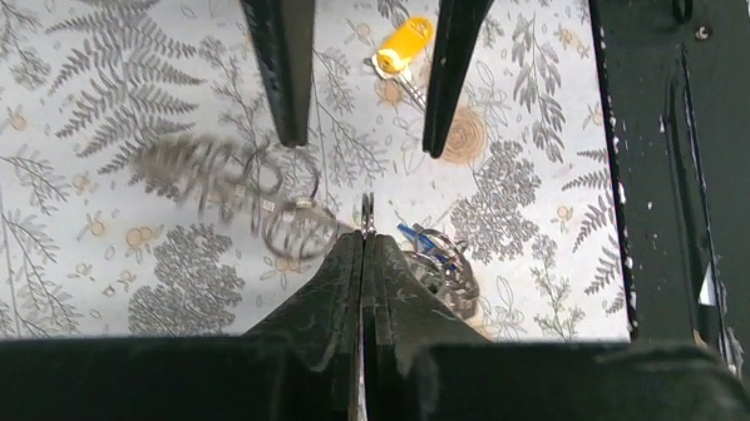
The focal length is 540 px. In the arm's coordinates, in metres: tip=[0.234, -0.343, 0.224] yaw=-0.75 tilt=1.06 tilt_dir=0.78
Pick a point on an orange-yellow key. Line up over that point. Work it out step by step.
Orange-yellow key: pixel (404, 46)
Going straight down, the gripper lands at: (352, 264)
Error right in the image ≈ 0.035 m
Error up in the image ≈ 0.150 m
Image right, in the arm's axes = (cos(yaw), sin(yaw)) = (cos(-0.75), sin(-0.75)) = (0.732, -0.682)
Image up, in the arm's axes = (-sin(yaw), cos(yaw)) = (0.682, 0.732)
Move = error right * image right + error up * image up = 0.035 * (0.732, -0.682) + 0.150 * (0.682, 0.732) = (0.128, 0.086) m
New position = tip + move = (0.234, -0.343) + (0.128, 0.086) = (0.362, -0.257) m
Length of the move = sqrt(0.128^2 + 0.086^2) = 0.154 m
Lined up already (within 0.02 m)? 0.154 >= 0.02, so no
